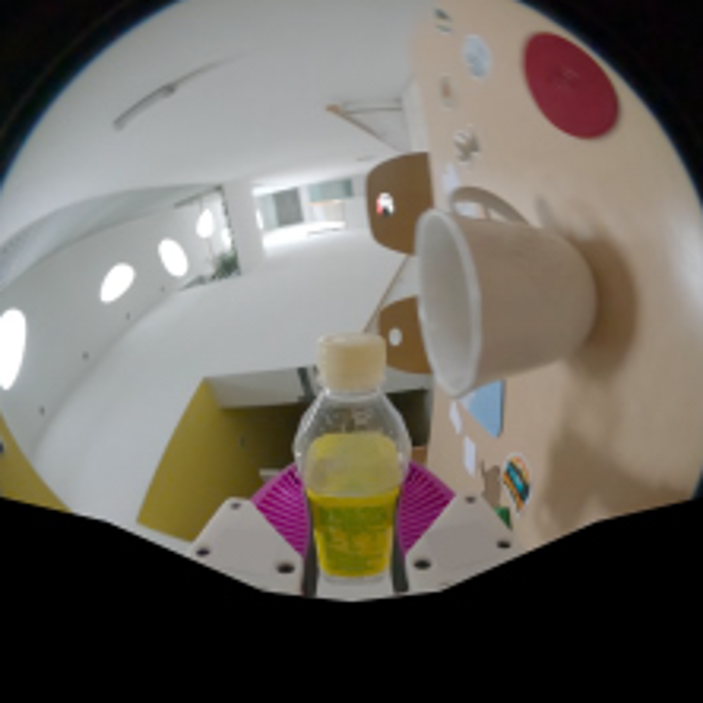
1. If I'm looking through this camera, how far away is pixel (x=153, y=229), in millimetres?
Looks like 6145 millimetres.
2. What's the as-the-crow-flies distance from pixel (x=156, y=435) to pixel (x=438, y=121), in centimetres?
About 392.5 centimetres, straight-line.
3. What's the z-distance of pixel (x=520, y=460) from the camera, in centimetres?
Pixel (x=520, y=460) sits about 21.7 centimetres away.
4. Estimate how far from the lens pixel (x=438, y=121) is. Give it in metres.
The depth is 0.265 metres.
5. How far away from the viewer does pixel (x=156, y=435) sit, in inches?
Roughly 110.4 inches from the viewpoint.
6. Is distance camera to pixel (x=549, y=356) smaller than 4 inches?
No.
